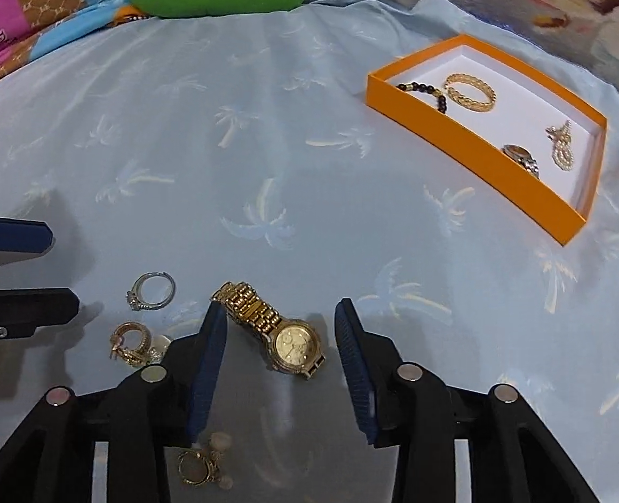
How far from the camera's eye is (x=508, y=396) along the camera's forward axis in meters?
0.067

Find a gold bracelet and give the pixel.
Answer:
[471,92]

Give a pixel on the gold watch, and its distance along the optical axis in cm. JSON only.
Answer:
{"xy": [274, 330], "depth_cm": 13.1}

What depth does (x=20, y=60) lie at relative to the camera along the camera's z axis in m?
0.314

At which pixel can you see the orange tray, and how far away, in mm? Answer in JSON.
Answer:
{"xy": [519, 186], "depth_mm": 196}

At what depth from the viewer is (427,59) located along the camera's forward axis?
0.289 meters

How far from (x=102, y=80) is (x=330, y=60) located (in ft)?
0.820

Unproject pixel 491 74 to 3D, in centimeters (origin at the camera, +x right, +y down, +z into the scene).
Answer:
(22.2, -20.3, 30.9)

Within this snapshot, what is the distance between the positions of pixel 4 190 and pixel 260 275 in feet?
0.716

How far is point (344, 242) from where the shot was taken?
0.173 m

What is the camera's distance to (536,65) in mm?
289

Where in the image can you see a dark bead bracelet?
[426,89]

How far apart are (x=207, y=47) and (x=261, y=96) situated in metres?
0.152

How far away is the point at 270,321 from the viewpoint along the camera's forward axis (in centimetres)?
13.2

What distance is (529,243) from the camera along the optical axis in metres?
0.187

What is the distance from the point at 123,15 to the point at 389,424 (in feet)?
2.167

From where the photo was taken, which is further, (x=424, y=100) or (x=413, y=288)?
(x=424, y=100)

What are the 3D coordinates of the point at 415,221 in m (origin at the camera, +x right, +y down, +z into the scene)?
(0.062, -0.017, 0.187)

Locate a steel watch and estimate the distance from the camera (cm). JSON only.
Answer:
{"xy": [522, 156], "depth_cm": 22.1}

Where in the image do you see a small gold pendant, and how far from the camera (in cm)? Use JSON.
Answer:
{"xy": [199, 469], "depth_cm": 10.1}

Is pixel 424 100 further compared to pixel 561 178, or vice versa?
pixel 424 100

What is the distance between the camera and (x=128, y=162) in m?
0.196
